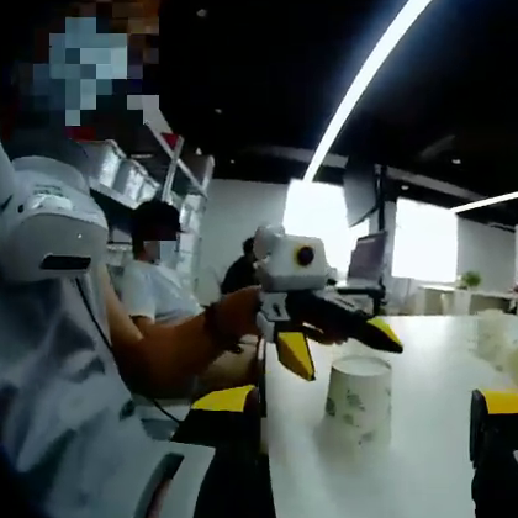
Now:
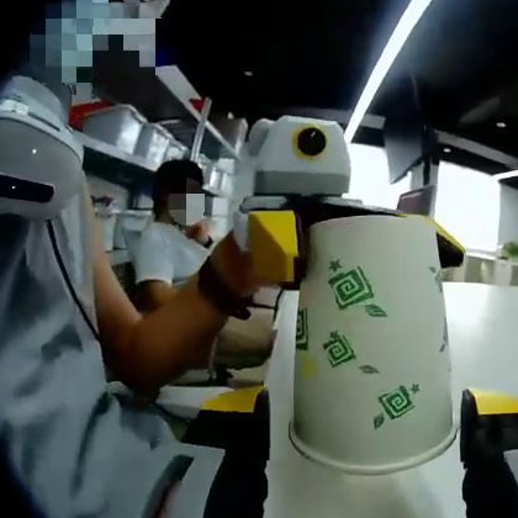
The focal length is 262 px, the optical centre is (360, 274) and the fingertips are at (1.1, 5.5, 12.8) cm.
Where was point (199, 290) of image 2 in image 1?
[203, 327]
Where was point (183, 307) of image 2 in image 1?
[183, 342]
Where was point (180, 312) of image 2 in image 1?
[180, 345]
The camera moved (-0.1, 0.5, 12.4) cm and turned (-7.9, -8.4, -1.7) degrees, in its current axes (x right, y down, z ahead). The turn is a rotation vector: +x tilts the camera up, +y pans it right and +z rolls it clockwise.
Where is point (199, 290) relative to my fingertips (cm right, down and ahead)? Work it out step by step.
In image 1: (203, 327)
Lens distortion: too large to triangulate
Depth ≈ 26.8 cm
Right of the camera ≈ -19.2 cm
Down from the camera ≈ 2.0 cm
From the fingertips = (right, down, depth) − fingertips = (-19.2, 2.0, 26.8) − (1.1, 5.5, 12.8) = (-20.3, -3.5, 14.0) cm
If I closed now, would that point be between the fingertips? no
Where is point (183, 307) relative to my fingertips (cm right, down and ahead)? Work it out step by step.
In image 1: (183, 342)
Lens distortion: too large to triangulate
Depth ≈ 26.1 cm
Right of the camera ≈ -21.4 cm
Down from the camera ≈ 4.1 cm
From the fingertips = (right, down, depth) − fingertips = (-21.4, 4.1, 26.1) − (1.1, 5.5, 12.8) = (-22.5, -1.4, 13.3) cm
If I closed now, would that point be between the fingertips? no
